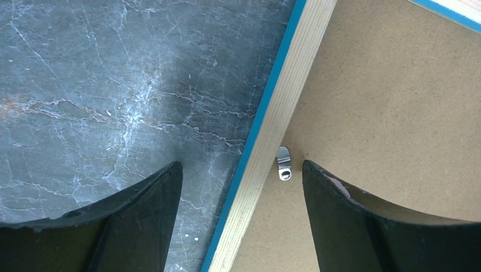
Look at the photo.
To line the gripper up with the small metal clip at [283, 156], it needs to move 0.027 meters right.
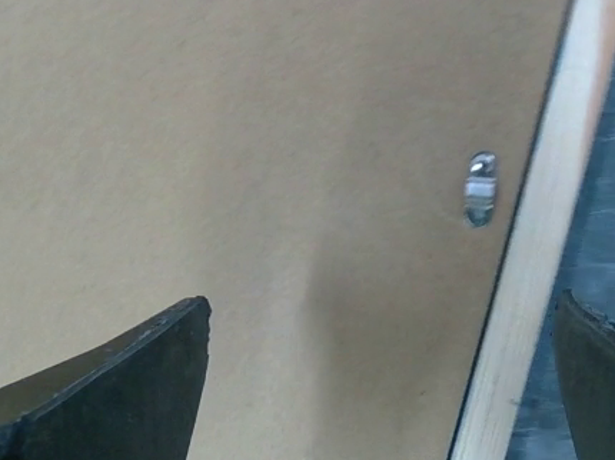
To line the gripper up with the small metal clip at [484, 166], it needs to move 0.032 meters right.
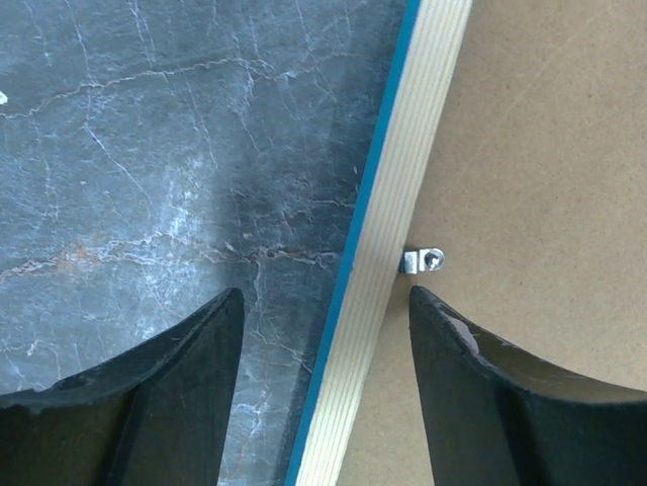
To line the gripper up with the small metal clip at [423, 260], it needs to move 0.035 meters right.
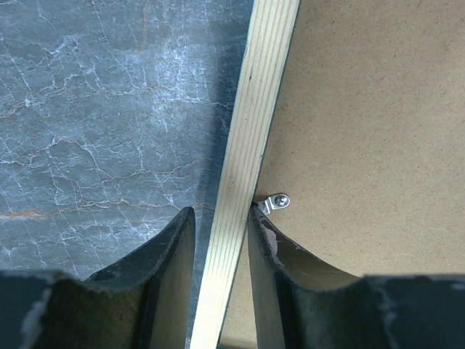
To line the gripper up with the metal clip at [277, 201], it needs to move 0.029 meters right.
